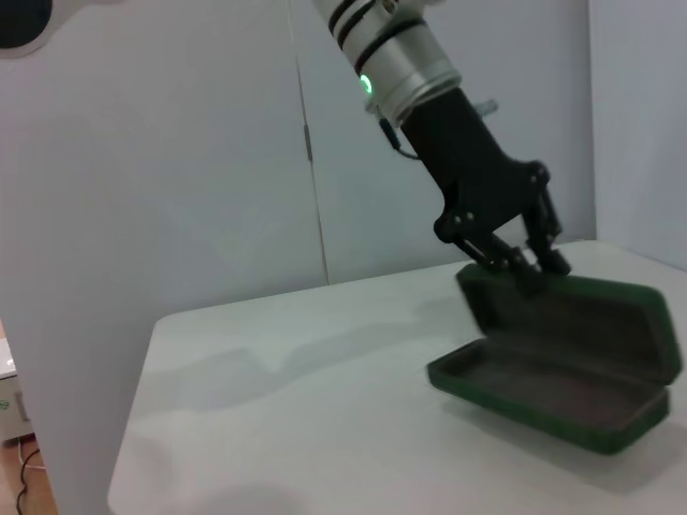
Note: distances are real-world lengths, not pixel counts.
Pixel (451,238) lies at a distance from pixel (284,258) of about 43 cm.
Weighing pixel (284,258) against pixel (451,238) for camera distance, the nearer is pixel (451,238).
Between pixel (143,253) and pixel (206,62), the distance is 24 cm.
From the lens, pixel (58,377) is about 81 cm away.
As the crow flies, pixel (497,450) to pixel (58,377) is 58 cm.
